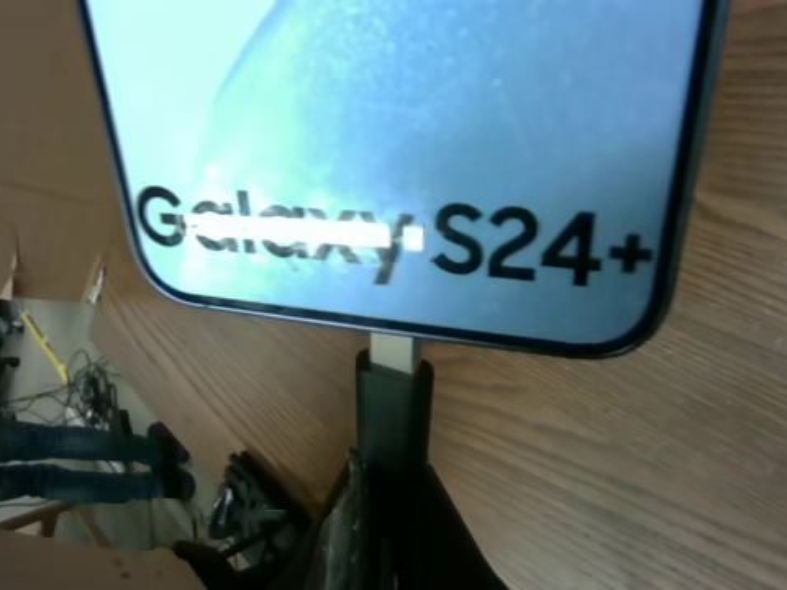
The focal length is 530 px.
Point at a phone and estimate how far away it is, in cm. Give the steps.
Pixel: (405, 163)
Opposite edges: (120, 178), (694, 178)
Apparent span = 694 - 120 = 574 px
True span ≈ 7.3 cm
Depth = focal length · true span / apparent span = 530 · 7.3 / 574 = 6.7 cm
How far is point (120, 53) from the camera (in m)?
0.068
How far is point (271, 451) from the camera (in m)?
0.530
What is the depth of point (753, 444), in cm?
29.1
